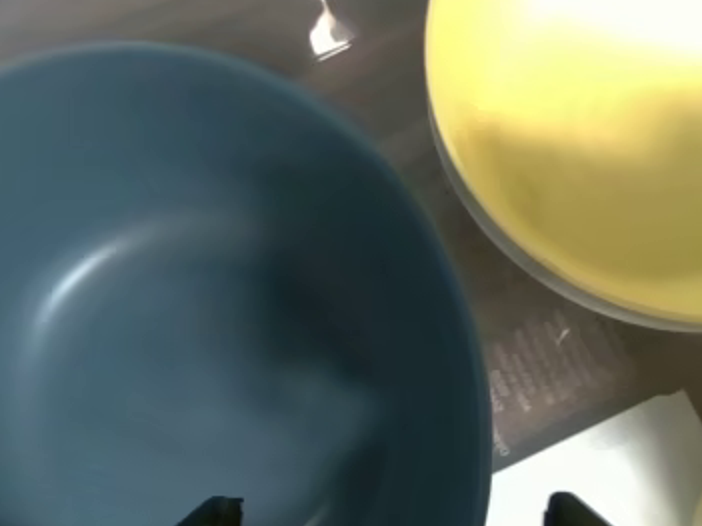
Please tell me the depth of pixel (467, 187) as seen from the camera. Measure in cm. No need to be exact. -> It's roughly 13 cm from the lens.
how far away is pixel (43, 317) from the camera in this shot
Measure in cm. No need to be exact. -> About 19 cm from the camera.
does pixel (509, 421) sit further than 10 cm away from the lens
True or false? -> true
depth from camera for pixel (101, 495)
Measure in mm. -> Around 183 mm.
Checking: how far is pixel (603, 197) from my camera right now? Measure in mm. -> Close to 174 mm.
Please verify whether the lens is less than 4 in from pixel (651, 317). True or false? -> false
